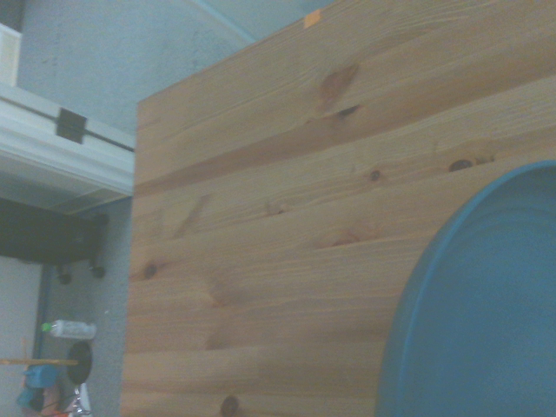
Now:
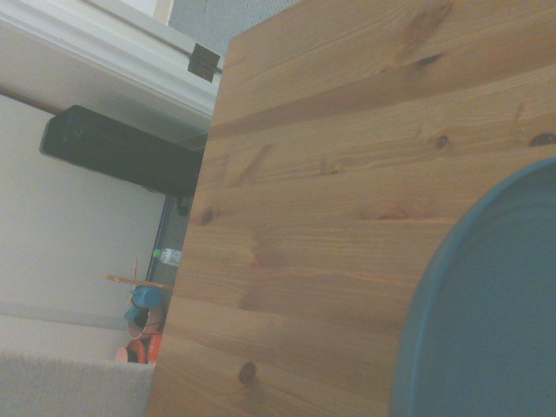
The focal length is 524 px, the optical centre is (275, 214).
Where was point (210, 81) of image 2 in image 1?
[81, 143]
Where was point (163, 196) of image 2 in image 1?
[39, 267]
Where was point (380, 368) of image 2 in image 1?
[361, 370]
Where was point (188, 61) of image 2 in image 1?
[53, 125]
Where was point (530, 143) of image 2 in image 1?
[449, 169]
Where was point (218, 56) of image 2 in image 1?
[85, 118]
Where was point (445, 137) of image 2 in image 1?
[377, 172]
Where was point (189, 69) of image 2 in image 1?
[57, 133]
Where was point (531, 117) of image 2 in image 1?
[443, 148]
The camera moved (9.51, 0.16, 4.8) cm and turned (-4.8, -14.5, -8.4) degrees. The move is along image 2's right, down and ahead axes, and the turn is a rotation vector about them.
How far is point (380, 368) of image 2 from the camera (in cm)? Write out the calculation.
In image 1: (361, 370)
Lens distortion: small
Without the rotation = (361, 370) rotated by (4.8, 14.5, 8.4) degrees = (479, 354)
Shift in x = 479 - 380 = 99 px
Pixels from centre = 479 - 275 = 204 px
Depth = (focal length * move right - pixels from centre * move ahead) / shift = (524 * 9.51 - 204 * 4.8) / 99 = (4983.24 - 979.2) / 99 = 4004.04 / 99 = 40.4 cm
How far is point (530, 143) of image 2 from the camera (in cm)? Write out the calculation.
In image 1: (449, 169)
Lens distortion: small
Without the rotation = (449, 169) rotated by (4.8, 14.5, 8.4) degrees = (625, 156)
Shift in x = 625 - 530 = 95 px
Pixels from centre = 625 - 275 = 350 px
Depth = (focal length * move right - pixels from centre * move ahead) / shift = (524 * 9.51 - 350 * 4.8) / 95 = (4983.24 - 1680) / 95 = 3303.24 / 95 = 34.8 cm
